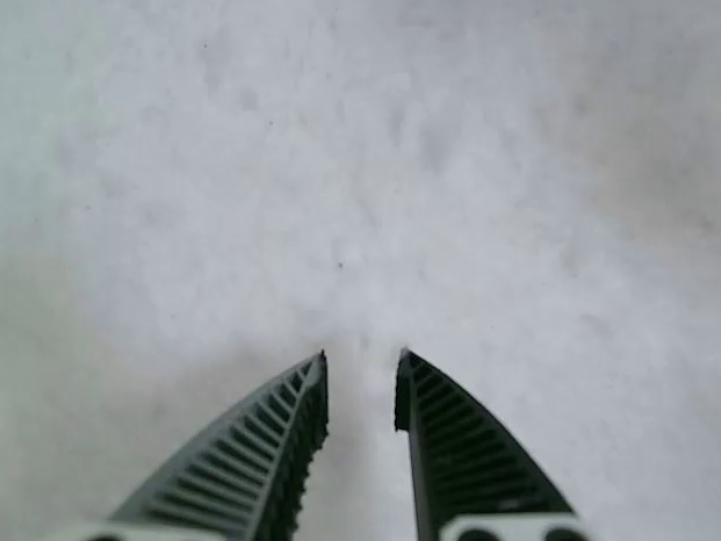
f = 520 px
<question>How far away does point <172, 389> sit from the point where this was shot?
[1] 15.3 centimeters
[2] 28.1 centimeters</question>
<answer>1</answer>
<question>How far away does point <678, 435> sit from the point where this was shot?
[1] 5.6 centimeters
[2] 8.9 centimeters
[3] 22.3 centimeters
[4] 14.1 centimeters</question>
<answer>4</answer>
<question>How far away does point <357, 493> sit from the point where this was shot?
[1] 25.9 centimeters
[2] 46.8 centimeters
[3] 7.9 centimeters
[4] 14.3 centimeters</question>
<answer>4</answer>
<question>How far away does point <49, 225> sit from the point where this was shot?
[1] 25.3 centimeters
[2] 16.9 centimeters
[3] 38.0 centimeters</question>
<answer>2</answer>
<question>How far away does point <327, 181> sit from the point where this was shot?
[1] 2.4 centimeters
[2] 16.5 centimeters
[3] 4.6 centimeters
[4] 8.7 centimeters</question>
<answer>2</answer>
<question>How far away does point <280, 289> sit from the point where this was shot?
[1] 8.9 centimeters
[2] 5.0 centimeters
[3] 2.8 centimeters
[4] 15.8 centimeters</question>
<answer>4</answer>
